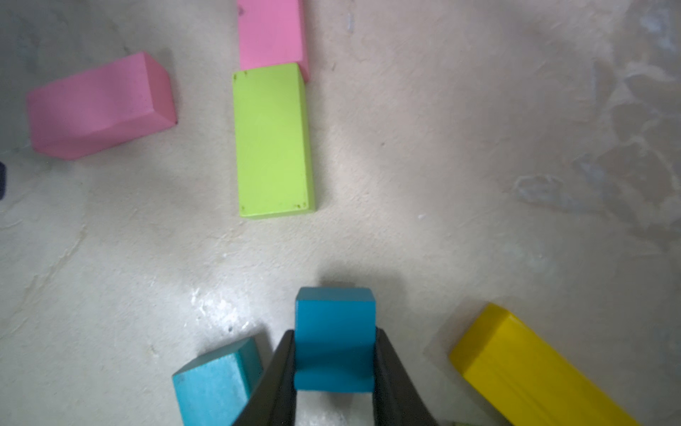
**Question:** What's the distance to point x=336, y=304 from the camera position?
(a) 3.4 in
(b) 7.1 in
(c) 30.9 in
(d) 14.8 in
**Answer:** a

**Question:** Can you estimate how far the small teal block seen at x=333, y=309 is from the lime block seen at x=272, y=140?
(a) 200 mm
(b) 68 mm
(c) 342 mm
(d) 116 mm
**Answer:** b

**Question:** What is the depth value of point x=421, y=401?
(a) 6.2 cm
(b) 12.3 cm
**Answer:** a

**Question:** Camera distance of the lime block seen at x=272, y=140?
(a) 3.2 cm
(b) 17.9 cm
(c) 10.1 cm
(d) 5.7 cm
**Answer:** c

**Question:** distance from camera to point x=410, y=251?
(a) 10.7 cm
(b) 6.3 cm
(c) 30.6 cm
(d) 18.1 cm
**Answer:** a

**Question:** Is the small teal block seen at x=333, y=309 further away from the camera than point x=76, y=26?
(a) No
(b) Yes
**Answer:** a

